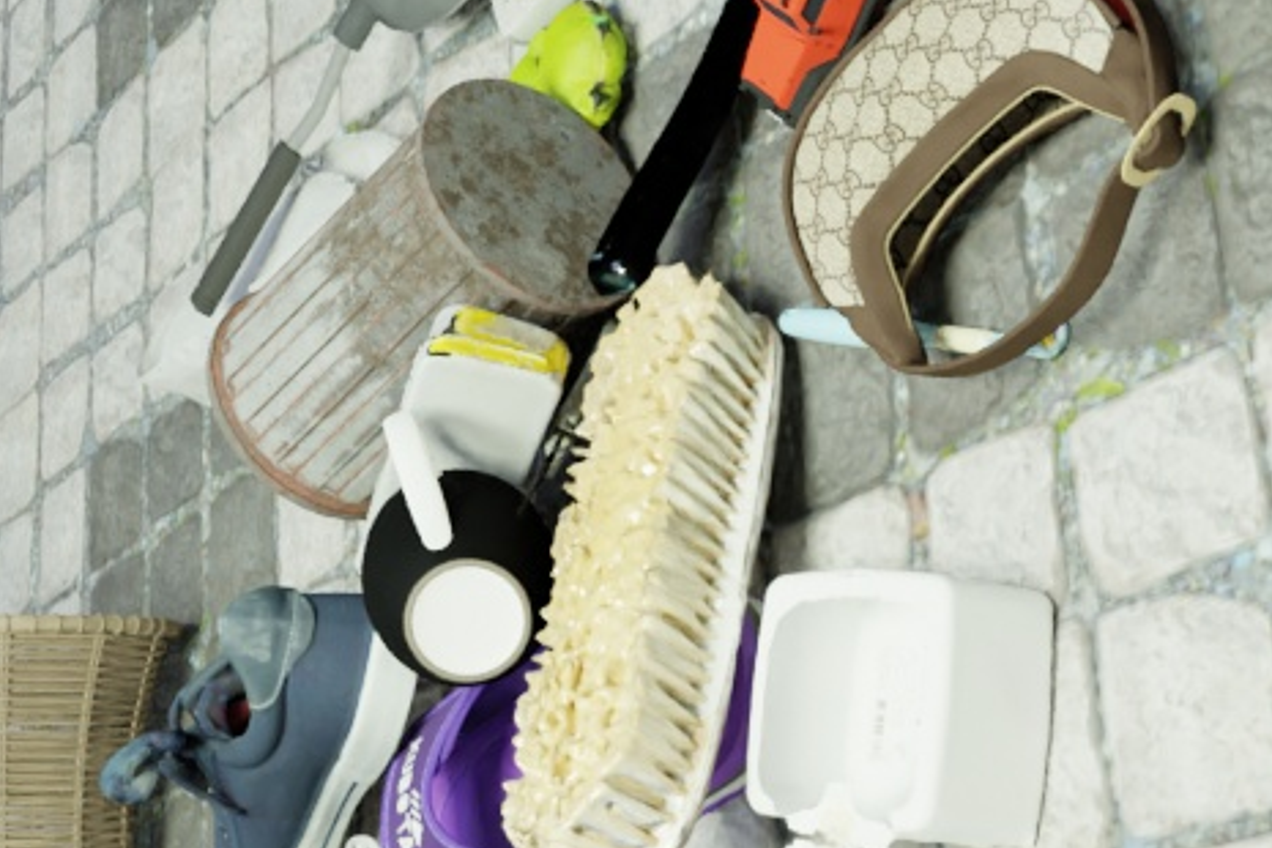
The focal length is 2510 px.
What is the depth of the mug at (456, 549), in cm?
104.3
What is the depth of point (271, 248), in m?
1.312
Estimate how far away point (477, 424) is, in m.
1.111
